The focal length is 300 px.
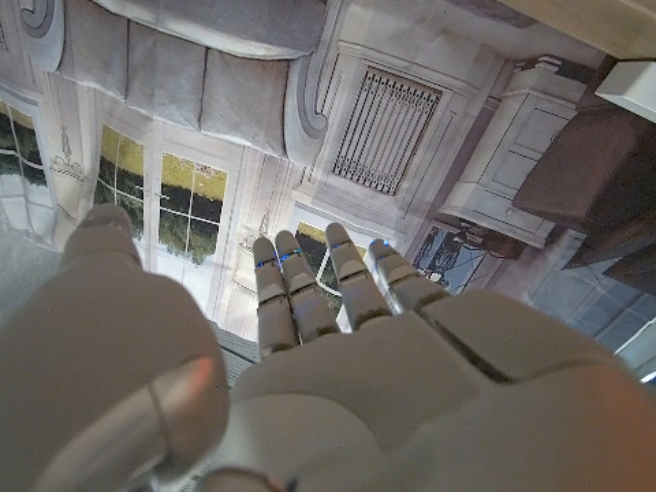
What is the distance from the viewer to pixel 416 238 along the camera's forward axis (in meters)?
0.70

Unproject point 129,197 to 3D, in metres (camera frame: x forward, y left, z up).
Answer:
(0.693, 0.499, 0.112)

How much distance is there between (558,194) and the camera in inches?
25.32

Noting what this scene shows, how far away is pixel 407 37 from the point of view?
556 millimetres

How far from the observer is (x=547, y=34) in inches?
21.64

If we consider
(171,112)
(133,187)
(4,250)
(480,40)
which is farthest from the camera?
(4,250)

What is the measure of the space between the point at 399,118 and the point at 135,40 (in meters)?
0.55

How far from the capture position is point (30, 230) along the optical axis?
84.6cm

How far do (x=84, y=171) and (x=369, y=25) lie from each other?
2.519ft

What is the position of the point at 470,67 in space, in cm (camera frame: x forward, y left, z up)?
(57.3, -23.4, 27.8)

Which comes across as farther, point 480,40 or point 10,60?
point 10,60

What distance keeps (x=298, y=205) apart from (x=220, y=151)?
0.21 m

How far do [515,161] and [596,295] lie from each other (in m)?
0.32

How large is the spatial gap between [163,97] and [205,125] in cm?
9.7

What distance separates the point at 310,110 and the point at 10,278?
4.659ft

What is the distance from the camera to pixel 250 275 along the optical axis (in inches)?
31.36

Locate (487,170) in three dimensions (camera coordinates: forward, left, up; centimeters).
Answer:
(64.2, -29.3, 13.1)

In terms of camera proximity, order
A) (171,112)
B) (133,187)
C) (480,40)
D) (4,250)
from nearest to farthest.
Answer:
(480,40), (171,112), (133,187), (4,250)

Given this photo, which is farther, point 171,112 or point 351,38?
point 171,112

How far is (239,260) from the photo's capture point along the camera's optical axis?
2.556 ft

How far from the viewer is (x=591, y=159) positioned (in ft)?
2.00

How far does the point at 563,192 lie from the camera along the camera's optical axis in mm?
639

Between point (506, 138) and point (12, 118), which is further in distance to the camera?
point (12, 118)
